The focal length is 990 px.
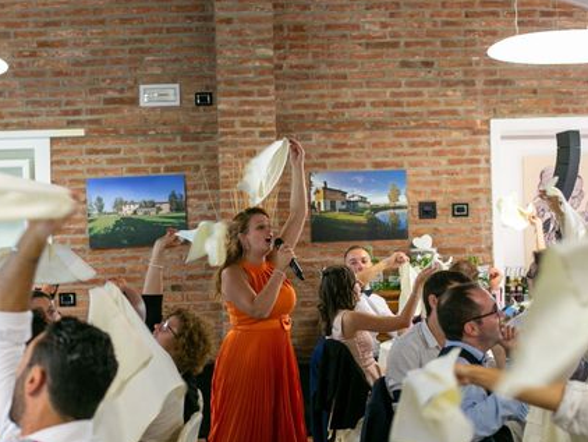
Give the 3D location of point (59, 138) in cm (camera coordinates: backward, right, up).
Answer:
(-823, -194, 68)

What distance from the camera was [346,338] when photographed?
199 inches

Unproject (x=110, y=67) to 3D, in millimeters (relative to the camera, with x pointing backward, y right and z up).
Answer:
(-8237, -1514, 1265)

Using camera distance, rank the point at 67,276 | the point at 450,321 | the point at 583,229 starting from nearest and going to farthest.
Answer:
the point at 67,276 → the point at 450,321 → the point at 583,229

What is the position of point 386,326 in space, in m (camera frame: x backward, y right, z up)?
(-4.70, 0.44, -0.50)

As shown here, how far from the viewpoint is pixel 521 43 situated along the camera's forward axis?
6.50 m

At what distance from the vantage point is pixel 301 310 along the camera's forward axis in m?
8.17

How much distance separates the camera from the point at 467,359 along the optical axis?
323 cm

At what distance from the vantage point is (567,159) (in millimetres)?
7176

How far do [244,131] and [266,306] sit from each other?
3394 millimetres

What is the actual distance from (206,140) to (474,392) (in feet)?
17.7

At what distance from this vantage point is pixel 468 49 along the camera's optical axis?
27.7 feet

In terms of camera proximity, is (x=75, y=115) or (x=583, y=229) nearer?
(x=583, y=229)

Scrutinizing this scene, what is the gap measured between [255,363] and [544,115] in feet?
15.4

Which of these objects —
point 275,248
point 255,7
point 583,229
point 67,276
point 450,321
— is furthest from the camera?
point 255,7

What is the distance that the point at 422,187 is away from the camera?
840cm

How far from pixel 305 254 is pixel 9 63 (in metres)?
2.90

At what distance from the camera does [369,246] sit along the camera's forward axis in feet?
27.1

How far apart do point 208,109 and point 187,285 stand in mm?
1471

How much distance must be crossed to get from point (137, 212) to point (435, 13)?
3006mm

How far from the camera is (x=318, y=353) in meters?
5.29

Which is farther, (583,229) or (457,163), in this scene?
(457,163)
